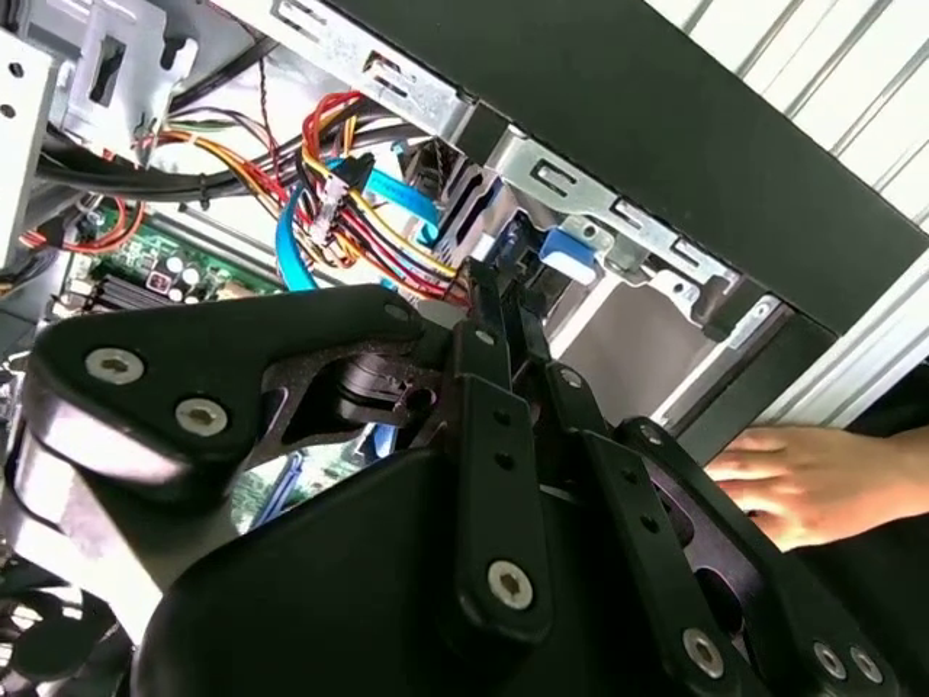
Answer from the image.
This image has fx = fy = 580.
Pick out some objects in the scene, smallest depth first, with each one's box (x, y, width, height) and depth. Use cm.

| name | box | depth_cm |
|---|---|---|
| silver metal bracket | [213, 0, 262, 142] | 12.6 |
| silver metal bracket | [486, 128, 253, 157] | 15.4 |
| silver metal bracket | [647, 270, 54, 52] | 17.9 |
| silver metal bracket | [19, 0, 180, 166] | 22.1 |
| black cable | [36, 123, 385, 79] | 22.2 |
| black cable | [170, 36, 109, 77] | 26.7 |
| black cable | [0, 247, 58, 49] | 29.2 |
| green circuit board | [90, 211, 192, 91] | 30.5 |

